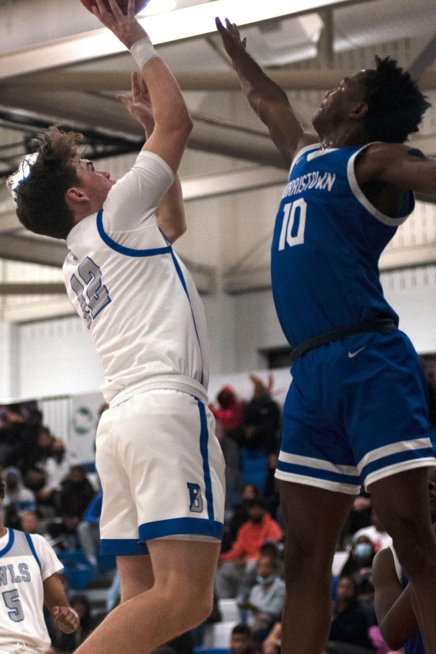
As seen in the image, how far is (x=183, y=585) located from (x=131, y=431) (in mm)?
566

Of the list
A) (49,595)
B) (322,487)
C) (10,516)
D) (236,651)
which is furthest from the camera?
(10,516)

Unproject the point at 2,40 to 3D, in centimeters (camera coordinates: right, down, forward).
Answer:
(-191, -255, 1467)

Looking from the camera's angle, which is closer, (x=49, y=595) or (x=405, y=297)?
(x=49, y=595)

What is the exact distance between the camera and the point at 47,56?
1384 centimetres

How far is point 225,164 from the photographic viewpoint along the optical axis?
33.2 meters

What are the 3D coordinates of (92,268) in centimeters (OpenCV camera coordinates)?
(-46, -21, 603)

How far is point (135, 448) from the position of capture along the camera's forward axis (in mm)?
5502

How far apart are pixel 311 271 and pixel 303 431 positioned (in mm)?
567

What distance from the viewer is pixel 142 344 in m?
5.75

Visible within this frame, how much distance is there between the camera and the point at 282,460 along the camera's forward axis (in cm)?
587

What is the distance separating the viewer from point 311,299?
5.83 m

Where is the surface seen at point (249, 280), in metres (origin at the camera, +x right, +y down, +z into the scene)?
(0.62, -0.94, 33.14)

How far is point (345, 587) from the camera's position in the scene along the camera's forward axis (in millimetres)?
16531

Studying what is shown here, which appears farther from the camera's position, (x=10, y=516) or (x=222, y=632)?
(x=10, y=516)

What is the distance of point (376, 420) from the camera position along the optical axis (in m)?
5.46

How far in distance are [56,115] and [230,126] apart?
2.63 metres

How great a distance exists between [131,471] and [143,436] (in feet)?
0.47

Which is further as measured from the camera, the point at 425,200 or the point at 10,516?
the point at 10,516

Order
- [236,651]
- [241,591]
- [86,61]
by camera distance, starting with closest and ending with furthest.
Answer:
[86,61]
[236,651]
[241,591]

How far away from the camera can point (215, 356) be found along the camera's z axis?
3345 cm

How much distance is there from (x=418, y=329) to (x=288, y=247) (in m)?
23.8

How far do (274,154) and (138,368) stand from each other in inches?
494
